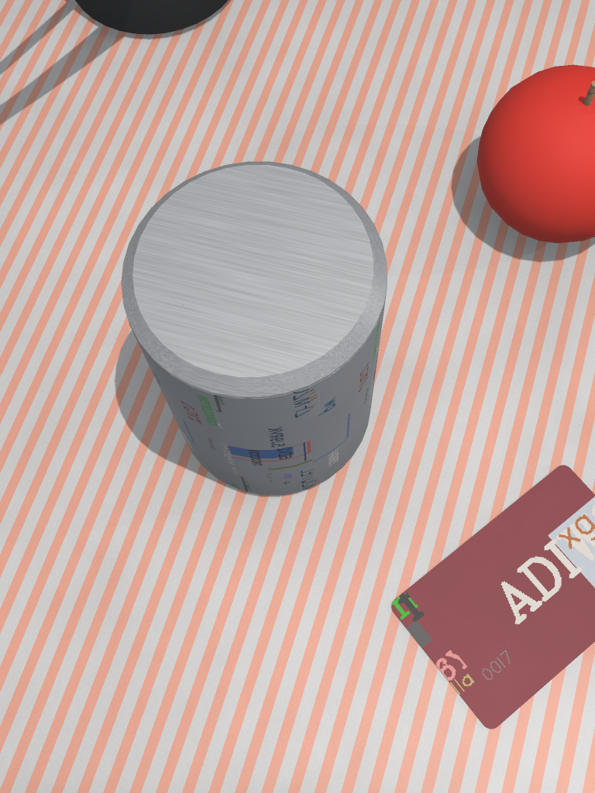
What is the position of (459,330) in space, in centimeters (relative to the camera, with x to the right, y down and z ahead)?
(6.5, -2.7, 35.3)

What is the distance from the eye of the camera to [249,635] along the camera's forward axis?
0.313 meters

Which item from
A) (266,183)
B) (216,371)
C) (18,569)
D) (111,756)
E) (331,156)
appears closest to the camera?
(216,371)

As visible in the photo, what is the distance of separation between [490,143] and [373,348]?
0.125 m

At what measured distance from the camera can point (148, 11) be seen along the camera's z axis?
15.50 inches

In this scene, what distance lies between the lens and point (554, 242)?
346 millimetres

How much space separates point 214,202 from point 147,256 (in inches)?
0.97

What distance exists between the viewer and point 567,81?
0.320 m

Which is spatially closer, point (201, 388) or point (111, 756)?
point (201, 388)

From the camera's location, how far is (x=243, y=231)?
245 millimetres

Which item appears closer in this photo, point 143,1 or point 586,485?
point 586,485

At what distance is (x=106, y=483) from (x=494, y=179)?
0.613 feet

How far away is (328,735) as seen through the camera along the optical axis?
0.300m

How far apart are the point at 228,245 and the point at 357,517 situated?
0.417ft

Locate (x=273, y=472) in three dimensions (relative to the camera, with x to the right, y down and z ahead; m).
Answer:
(-0.008, 0.026, 0.298)

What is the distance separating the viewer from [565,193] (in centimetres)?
31.9

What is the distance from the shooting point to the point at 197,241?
24.4cm
